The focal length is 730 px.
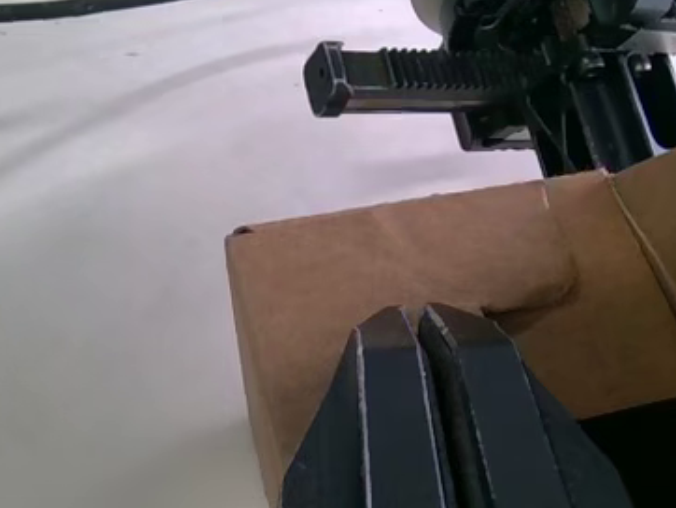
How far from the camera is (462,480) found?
2.54 inches

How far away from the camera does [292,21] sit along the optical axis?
0.24 metres

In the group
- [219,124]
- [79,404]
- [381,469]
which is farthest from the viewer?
[219,124]

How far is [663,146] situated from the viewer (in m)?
0.15

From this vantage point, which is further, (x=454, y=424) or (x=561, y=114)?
(x=561, y=114)

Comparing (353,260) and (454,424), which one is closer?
(454,424)

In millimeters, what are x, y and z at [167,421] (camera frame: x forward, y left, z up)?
(152, 36, -35)

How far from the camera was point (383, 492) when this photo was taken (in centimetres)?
6.1

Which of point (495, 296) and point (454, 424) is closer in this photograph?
point (454, 424)

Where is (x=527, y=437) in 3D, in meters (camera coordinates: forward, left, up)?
(0.067, -0.018, -0.017)

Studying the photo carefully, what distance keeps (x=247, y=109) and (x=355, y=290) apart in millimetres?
117

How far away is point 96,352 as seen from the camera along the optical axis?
0.535 feet

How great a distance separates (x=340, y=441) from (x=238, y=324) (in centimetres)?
4.7

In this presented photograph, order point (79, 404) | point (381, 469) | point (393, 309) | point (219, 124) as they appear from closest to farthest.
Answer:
1. point (381, 469)
2. point (393, 309)
3. point (79, 404)
4. point (219, 124)

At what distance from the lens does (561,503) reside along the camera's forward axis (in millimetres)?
61

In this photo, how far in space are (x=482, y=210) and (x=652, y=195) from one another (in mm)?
28

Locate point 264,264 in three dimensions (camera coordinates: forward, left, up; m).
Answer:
(0.111, 0.011, -0.002)

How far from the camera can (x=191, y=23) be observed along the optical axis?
0.23 meters

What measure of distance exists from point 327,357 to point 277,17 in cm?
16.0

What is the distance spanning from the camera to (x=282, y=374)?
0.338 feet

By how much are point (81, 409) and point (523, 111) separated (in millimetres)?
116

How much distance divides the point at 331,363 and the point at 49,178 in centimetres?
12.4

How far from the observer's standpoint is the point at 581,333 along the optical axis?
0.11m
